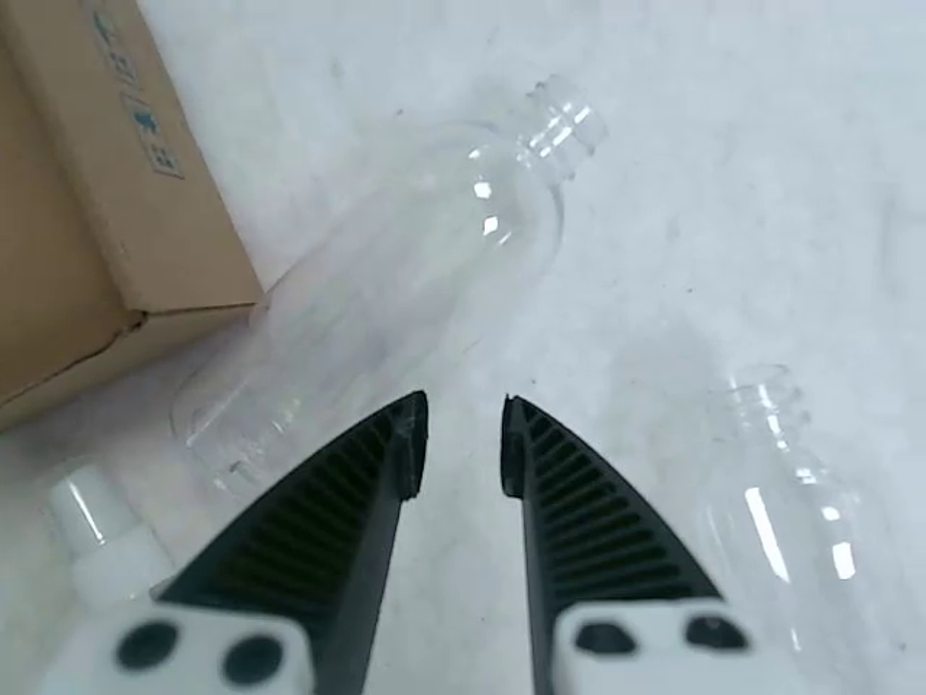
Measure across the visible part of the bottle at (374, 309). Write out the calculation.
Actual size ≈ 15.6 cm
Opposite edges: (199, 463), (597, 115)
Size in pixels = sqrt((597 - 199)^2 + (463 - 115)^2) = 529 px
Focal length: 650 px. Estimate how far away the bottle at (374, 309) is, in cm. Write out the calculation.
Depth = focal length * actual size / size in pixels = 650 * 15.6 / 529 = 19.2 cm
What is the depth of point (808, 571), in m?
0.18
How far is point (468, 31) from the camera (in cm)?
18.7
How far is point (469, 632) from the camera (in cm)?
19.3
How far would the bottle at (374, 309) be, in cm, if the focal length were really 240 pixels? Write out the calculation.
Depth = focal length * actual size / size in pixels = 240 * 15.6 / 529 = 7.1 cm
